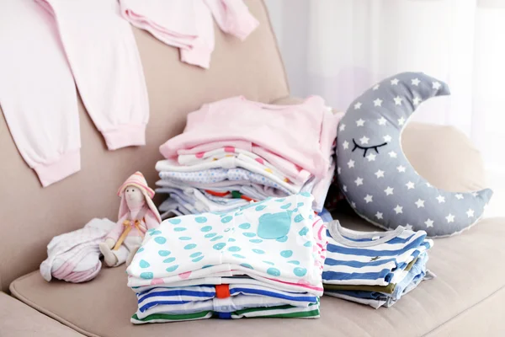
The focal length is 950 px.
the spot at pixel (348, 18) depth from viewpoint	2.10 meters
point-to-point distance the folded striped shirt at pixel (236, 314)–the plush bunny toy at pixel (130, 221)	0.29 meters
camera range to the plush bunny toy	1.49 meters
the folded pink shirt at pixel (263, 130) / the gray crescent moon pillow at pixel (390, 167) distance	0.22 meters
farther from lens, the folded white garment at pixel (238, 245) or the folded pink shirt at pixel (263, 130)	the folded pink shirt
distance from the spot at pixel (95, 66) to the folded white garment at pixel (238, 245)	0.45 meters
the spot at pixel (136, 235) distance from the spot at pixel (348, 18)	0.85 meters
